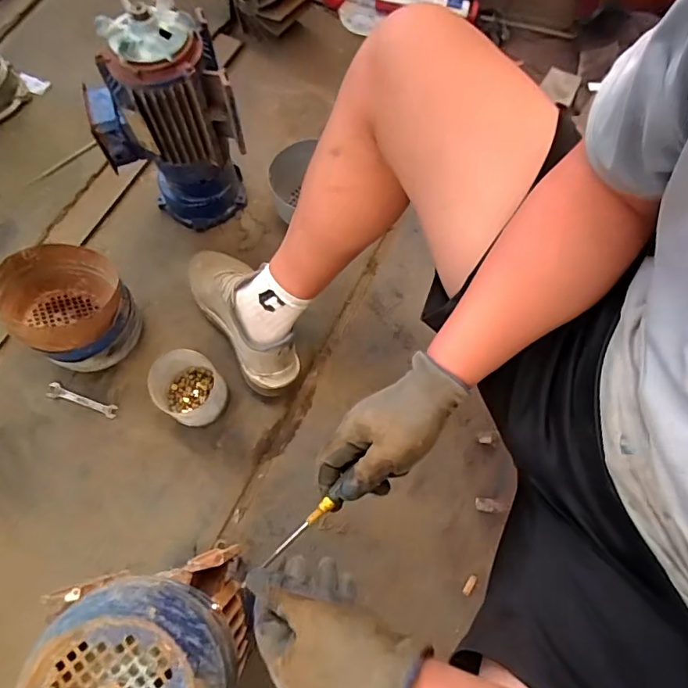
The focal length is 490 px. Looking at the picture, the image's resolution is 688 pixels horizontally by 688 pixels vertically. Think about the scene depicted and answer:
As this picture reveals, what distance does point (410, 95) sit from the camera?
547mm

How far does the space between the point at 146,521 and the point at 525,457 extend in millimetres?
641

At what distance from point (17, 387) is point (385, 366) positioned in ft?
2.224

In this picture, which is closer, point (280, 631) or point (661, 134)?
point (661, 134)

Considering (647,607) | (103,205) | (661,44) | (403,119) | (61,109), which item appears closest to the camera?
(661,44)

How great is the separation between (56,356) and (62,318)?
0.239 ft

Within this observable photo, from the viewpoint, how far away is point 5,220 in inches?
41.50

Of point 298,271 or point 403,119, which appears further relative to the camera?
point 298,271

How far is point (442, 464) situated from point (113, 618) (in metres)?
0.602

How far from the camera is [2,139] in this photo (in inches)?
44.48

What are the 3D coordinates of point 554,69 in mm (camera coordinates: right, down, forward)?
(526, -684, 1230)

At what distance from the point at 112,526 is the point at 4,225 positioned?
2.268 feet

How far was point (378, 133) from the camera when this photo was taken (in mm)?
565

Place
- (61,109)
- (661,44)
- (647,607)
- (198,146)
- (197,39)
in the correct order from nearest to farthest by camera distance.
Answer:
1. (661,44)
2. (647,607)
3. (197,39)
4. (198,146)
5. (61,109)

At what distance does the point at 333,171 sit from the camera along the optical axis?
2.002 ft

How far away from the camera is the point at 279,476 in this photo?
84.9 cm

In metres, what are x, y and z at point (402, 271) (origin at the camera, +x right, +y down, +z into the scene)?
(0.123, -0.153, 1.041)

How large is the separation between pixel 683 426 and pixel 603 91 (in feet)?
0.844

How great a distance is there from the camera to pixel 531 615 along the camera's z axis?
0.414m

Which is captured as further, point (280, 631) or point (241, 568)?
point (241, 568)

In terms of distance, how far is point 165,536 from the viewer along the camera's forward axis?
2.668 ft

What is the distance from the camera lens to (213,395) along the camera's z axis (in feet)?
2.766

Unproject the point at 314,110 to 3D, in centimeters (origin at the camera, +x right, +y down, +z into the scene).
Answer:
(-7.2, -57.3, 120.9)
